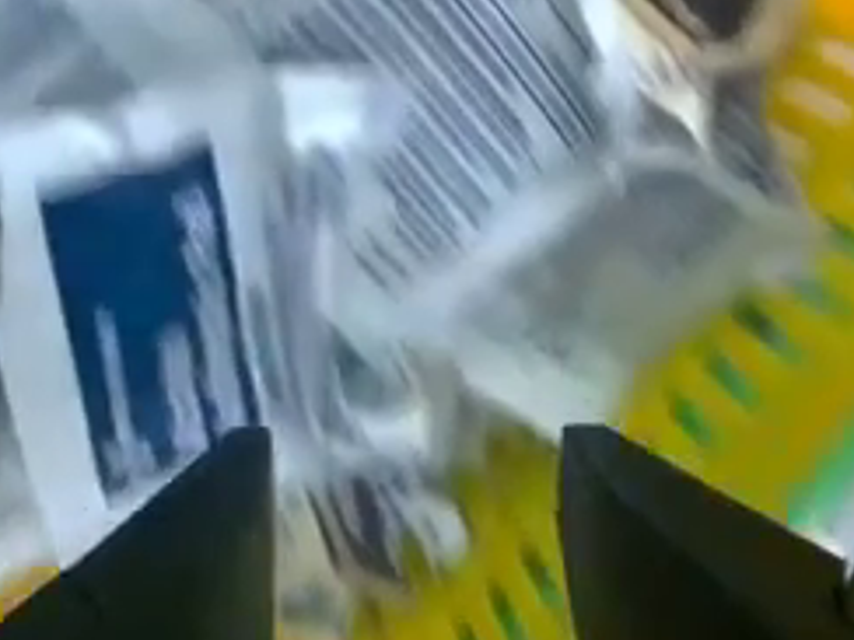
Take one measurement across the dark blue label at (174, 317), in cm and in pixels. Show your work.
True size ≈ 1.7 cm
Edges: (72, 340), (236, 304)
Size in the image = √((236 − 72)² + (340 − 304)²) = 168 px
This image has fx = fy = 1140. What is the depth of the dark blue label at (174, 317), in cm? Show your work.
Depth = focal length × true size ÷ size in the image = 1140 × 1.7 ÷ 168 = 11.5 cm
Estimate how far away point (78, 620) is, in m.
0.067
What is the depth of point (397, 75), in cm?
11.5
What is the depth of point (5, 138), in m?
0.108
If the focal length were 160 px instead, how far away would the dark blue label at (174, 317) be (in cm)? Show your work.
Depth = focal length × true size ÷ size in the image = 160 × 1.7 ÷ 168 = 1.6 cm
